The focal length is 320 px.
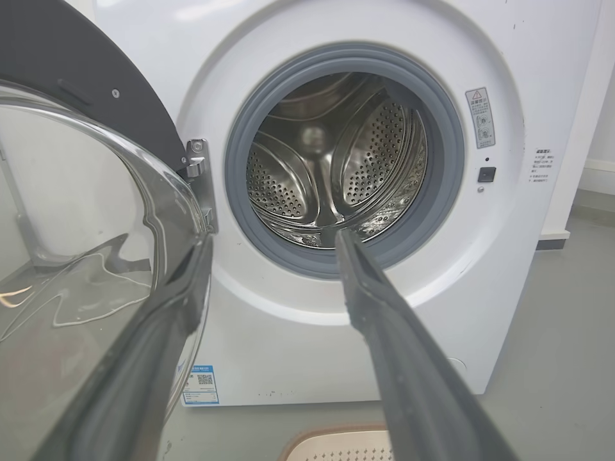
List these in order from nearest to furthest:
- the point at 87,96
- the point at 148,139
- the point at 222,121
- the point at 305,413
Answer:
1. the point at 87,96
2. the point at 148,139
3. the point at 222,121
4. the point at 305,413

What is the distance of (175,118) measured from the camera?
388 mm

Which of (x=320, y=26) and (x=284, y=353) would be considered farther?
(x=284, y=353)

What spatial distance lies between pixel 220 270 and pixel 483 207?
42.4 centimetres

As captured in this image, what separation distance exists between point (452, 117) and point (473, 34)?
101 mm

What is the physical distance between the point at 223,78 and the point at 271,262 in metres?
0.283

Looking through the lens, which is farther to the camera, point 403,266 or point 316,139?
point 316,139

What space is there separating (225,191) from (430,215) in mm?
317

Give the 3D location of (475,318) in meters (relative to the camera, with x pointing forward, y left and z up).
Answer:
(0.570, -0.291, -0.154)

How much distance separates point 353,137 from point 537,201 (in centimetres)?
45.2

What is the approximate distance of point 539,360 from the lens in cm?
78.6

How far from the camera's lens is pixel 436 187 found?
1.608 feet

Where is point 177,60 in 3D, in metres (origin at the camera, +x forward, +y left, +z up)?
(0.362, 0.158, 0.209)

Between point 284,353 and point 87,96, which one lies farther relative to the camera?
point 284,353

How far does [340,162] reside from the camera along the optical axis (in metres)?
0.846

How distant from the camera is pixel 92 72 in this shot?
0.799 feet

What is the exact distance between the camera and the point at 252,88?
1.319ft

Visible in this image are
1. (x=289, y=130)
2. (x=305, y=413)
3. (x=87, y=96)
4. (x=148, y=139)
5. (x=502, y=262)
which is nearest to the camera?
(x=87, y=96)

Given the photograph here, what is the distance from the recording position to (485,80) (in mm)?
418

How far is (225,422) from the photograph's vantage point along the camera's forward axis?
2.062 feet

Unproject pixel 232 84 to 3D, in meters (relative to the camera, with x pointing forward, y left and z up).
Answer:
(0.398, 0.098, 0.192)

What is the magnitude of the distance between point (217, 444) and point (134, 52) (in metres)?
0.672

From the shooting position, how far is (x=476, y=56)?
0.402 meters
